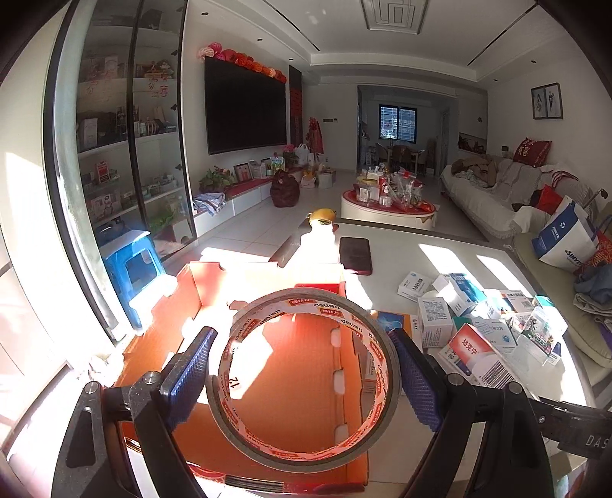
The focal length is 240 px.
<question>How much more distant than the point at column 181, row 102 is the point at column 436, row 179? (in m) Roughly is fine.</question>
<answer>3.4 metres.</answer>
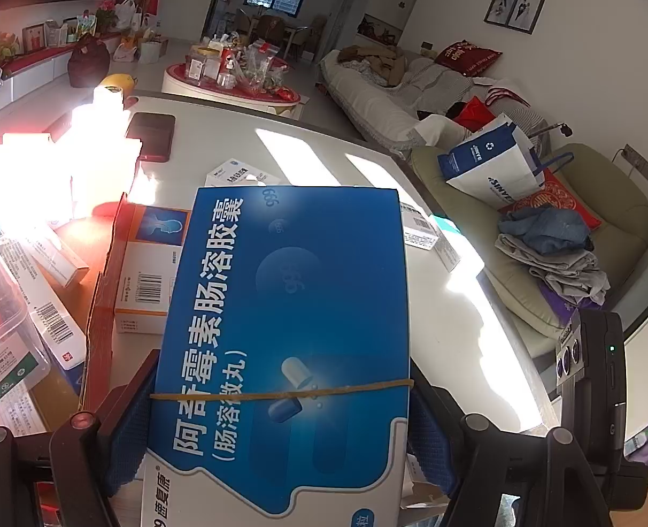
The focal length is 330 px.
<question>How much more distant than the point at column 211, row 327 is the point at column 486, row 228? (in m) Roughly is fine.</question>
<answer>0.9 metres.</answer>
